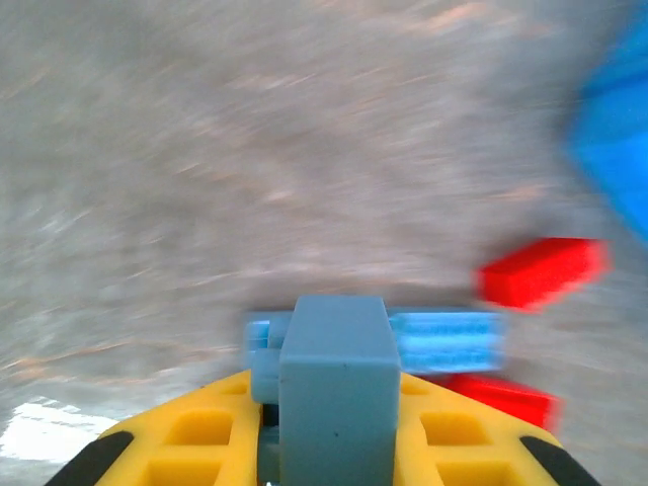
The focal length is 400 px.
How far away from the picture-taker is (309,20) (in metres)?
0.193

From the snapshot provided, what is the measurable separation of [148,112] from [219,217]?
5.3 cm

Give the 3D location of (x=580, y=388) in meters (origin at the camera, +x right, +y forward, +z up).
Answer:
(0.185, 0.279, -0.102)

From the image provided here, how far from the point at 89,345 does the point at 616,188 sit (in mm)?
290

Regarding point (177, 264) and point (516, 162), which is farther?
point (516, 162)

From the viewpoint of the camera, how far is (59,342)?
159mm

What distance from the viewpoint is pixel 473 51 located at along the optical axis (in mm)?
231

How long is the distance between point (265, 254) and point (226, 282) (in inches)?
0.89

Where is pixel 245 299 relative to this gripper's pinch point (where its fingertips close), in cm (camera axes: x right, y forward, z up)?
(-3.6, 9.3, 0.9)

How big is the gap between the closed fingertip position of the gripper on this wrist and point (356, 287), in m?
0.117

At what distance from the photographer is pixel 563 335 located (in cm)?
27.0

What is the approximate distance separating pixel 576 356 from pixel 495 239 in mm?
114

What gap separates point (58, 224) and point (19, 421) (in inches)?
3.12

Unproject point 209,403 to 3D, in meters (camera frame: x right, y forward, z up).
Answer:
(-0.020, 0.072, -0.029)

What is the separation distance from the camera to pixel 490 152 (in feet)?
0.783

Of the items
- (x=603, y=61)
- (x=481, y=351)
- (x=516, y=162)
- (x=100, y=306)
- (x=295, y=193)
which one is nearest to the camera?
(x=100, y=306)

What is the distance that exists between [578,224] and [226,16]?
10.02 inches

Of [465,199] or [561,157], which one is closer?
[465,199]

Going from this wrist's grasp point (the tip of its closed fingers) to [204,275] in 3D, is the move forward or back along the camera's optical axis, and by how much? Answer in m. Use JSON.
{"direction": "forward", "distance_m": 0.086}

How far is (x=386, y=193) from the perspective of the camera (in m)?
0.213

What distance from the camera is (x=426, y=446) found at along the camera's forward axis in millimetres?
60

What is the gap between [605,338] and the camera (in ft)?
0.940

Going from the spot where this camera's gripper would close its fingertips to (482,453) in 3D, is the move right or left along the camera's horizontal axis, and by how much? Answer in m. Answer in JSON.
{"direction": "right", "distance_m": 0.023}

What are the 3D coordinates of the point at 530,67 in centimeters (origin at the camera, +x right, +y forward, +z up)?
(13.2, 24.7, 11.1)

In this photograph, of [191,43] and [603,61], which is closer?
[191,43]

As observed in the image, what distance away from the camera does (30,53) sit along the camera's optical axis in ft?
0.499

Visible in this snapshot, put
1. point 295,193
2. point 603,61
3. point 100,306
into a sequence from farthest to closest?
point 603,61
point 295,193
point 100,306
